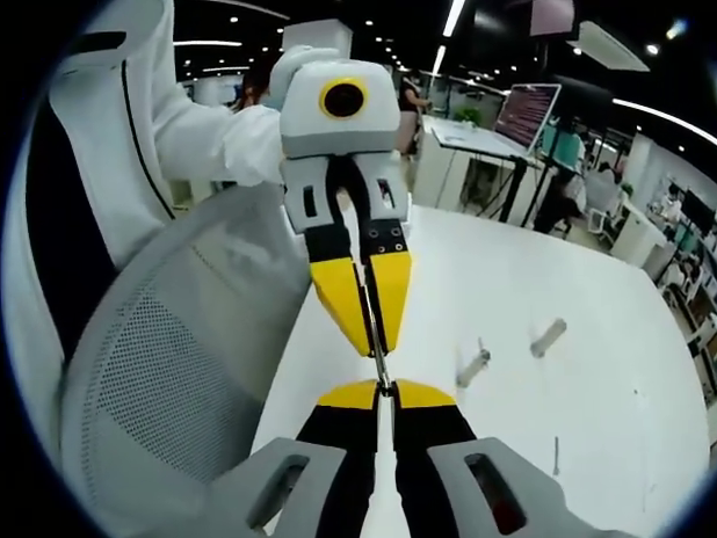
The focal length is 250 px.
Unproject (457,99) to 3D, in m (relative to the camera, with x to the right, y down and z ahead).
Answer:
(1.934, -3.458, 3.817)

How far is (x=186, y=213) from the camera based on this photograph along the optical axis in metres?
0.213

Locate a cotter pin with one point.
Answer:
[378, 364]

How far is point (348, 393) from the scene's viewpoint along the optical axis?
3.59 inches

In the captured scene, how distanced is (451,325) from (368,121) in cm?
27.3

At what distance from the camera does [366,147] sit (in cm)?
14.8

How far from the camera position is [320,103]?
115 mm

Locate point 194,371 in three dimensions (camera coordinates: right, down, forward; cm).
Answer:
(-17.3, 10.5, 19.9)

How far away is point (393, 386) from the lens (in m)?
0.103

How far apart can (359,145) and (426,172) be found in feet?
6.845

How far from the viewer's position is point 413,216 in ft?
1.745

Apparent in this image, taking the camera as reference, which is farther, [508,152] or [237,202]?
[508,152]

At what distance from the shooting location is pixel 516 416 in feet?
0.666

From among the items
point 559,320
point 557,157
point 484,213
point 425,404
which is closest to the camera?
point 425,404

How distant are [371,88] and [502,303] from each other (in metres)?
0.358

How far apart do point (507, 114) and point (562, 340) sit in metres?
0.760

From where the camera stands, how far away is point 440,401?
81 millimetres

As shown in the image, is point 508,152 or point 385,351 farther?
point 508,152
